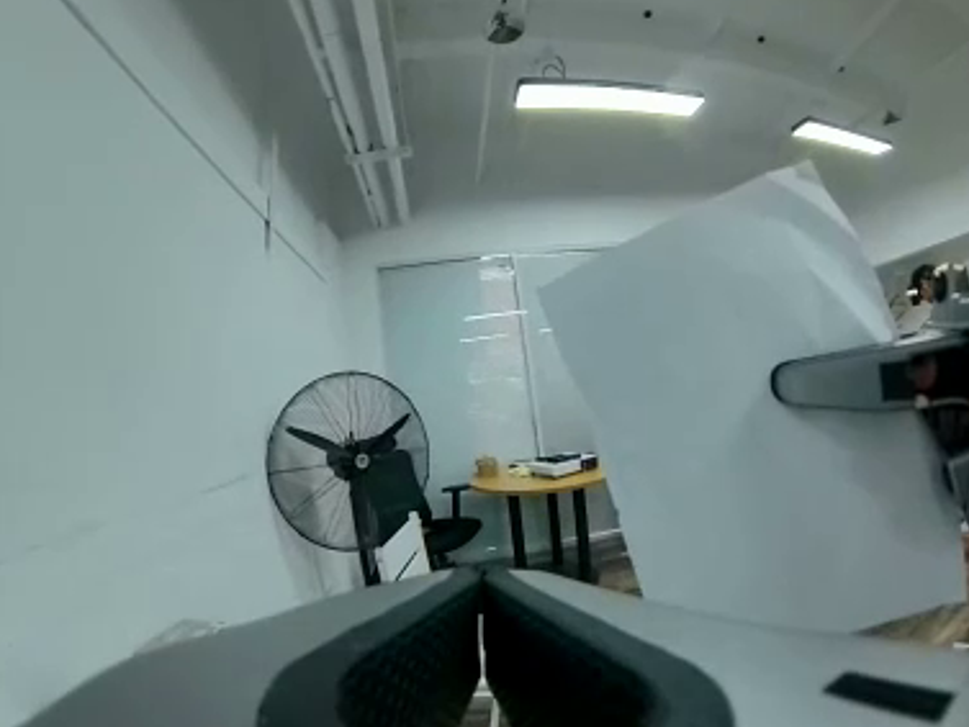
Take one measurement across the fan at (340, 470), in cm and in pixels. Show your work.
True size ≈ 78.0 cm
Opposite edges: (302, 535), (392, 385)
Size in pixels = √((392 − 302)² + (535 − 385)²) = 175 px
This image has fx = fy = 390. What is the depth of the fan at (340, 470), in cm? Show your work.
Depth = focal length × true size / size in pixels = 390 × 78.0 / 175 = 173.8 cm
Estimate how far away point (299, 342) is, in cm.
191.7
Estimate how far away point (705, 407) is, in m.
0.215
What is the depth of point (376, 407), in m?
1.780
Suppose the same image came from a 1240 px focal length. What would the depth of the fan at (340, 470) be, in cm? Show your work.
Depth = focal length × true size / size in pixels = 1240 × 78.0 / 175 = 552.7 cm
